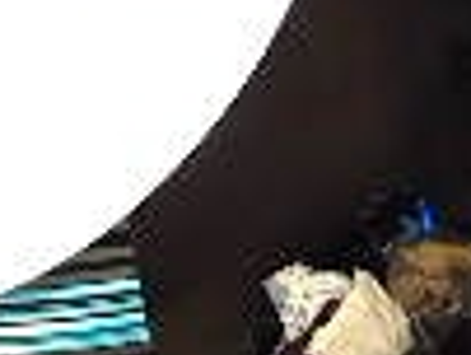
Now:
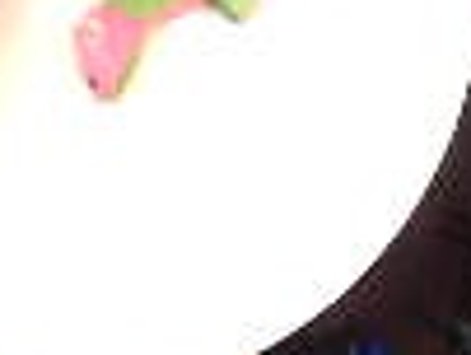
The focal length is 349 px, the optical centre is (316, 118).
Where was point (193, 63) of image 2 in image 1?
out of view
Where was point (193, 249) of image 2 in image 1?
[34, 37]
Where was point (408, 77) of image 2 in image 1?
out of view
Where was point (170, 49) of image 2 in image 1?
out of view
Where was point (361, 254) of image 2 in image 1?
out of view
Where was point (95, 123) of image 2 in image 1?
out of view
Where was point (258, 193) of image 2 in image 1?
out of view
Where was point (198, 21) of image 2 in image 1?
out of view
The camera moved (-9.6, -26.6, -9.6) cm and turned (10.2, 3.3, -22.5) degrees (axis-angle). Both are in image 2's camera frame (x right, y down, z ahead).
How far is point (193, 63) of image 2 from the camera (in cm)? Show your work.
In image 1: out of view, so can't triangulate
Depth by eye ≈ 33.7 cm
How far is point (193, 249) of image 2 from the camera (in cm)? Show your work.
In image 1: (34, 37)
Lens distortion: too large to triangulate
Depth by eye ≈ 35.5 cm
